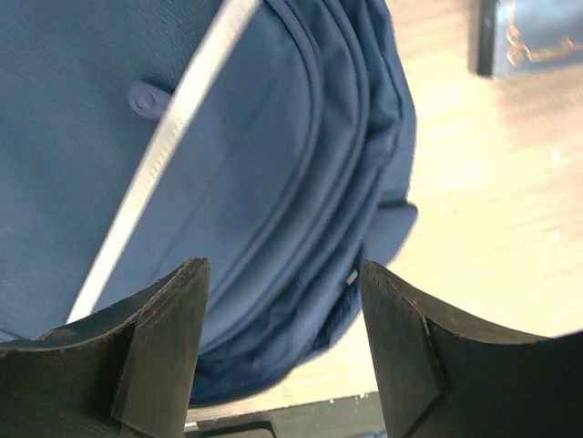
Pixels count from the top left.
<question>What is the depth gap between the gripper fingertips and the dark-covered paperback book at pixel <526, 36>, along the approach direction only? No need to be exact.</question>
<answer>About 11 centimeters.</answer>
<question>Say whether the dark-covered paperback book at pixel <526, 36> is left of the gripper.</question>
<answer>no</answer>
